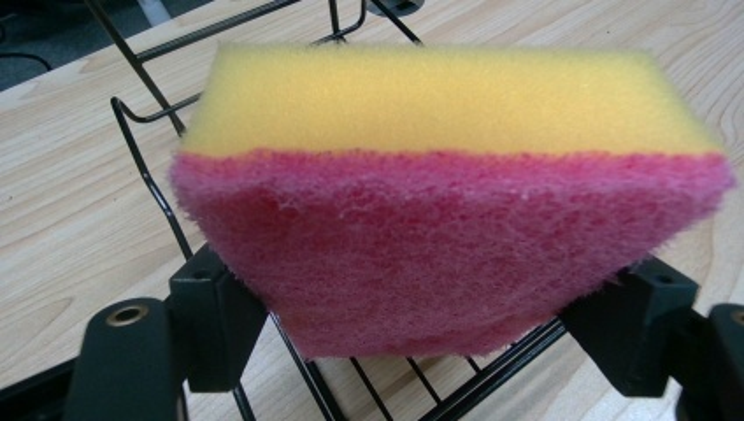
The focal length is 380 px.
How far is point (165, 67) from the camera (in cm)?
26.6
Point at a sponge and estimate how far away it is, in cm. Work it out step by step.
Location: (425, 188)
Edge pixels: (179, 201), (718, 201)
Span in pixels = 718 - 179 = 539 px
Actual span ≈ 5.5 cm
Depth = focal length × actual span / span in pixels = 380 × 5.5 / 539 = 3.9 cm
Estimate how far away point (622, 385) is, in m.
0.072
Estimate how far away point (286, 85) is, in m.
0.045
